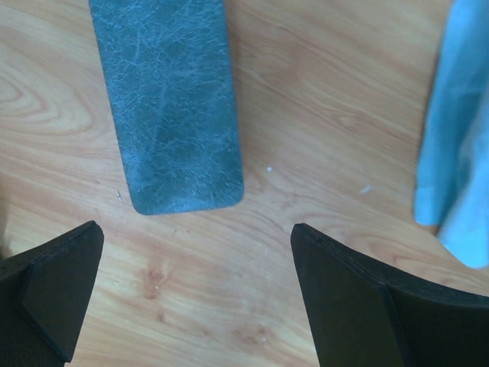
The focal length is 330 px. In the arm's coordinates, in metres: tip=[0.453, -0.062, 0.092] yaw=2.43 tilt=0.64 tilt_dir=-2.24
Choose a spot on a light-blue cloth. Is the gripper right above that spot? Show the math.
Light-blue cloth: pixel (467, 160)
Where the gripper would land: (199, 204)
Gap right in the image ≈ 0.150 m
Gap up in the image ≈ 0.028 m
Image right, in the arm's axes = (cos(yaw), sin(yaw)) = (cos(2.43), sin(2.43)) = (-0.757, 0.653)
Image up, in the arm's axes = (-sin(yaw), cos(yaw)) = (-0.653, -0.757)
Move = gap right * image right + gap up * image up = 0.150 * (-0.757, 0.653) + 0.028 * (-0.653, -0.757) = (-0.132, 0.077) m
Target = tip + move = (0.453, -0.062) + (-0.132, 0.077) = (0.321, 0.015) m
Length of the move = sqrt((-0.132)^2 + 0.077^2) = 0.153 m
Lined up (within 0.02 m)? 0.153 >= 0.02, so no
